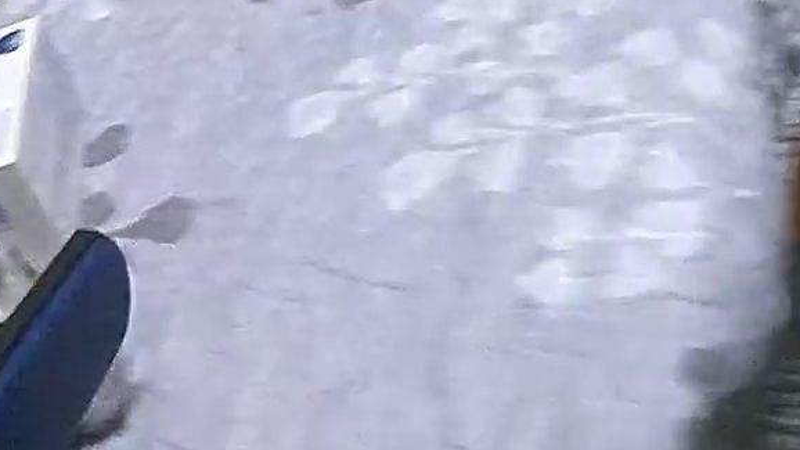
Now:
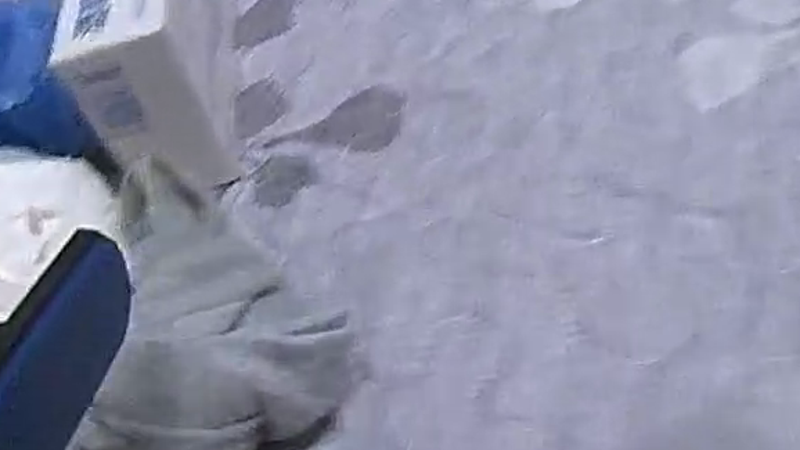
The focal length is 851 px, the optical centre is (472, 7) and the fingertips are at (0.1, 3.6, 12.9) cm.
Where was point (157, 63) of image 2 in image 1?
[13, 184]
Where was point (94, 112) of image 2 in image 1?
out of view
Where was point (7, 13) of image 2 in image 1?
out of view
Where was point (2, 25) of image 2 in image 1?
out of view
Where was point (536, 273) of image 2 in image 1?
[260, 326]
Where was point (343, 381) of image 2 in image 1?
[130, 395]
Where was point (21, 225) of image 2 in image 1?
out of view
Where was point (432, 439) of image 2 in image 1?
[183, 433]
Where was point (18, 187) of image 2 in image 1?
out of view
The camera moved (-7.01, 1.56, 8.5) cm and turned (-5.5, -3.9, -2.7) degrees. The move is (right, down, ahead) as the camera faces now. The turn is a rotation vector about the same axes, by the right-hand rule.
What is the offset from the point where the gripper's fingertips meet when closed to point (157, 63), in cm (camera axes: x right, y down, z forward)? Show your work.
Match in image 1: (13, 184)
Lens distortion: too large to triangulate
Depth: about 19.5 cm
Right of the camera: about -7.6 cm
Down from the camera: about 1.3 cm
Offset = (right, down, depth) - fingertips = (-7.6, 1.3, 19.5) - (0.1, 3.6, 12.9) = (-7.7, -2.3, 6.6) cm
Would closing now pinch that exact spot? no
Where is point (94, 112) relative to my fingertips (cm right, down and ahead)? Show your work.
Match in image 1: out of view, so can't triangulate
Depth: about 19.7 cm
Right of the camera: about -9.5 cm
Down from the camera: about 2.6 cm
Offset = (right, down, depth) - fingertips = (-9.5, 2.6, 19.7) - (0.1, 3.6, 12.9) = (-9.6, -1.0, 6.8) cm
Would closing now pinch that exact spot? no
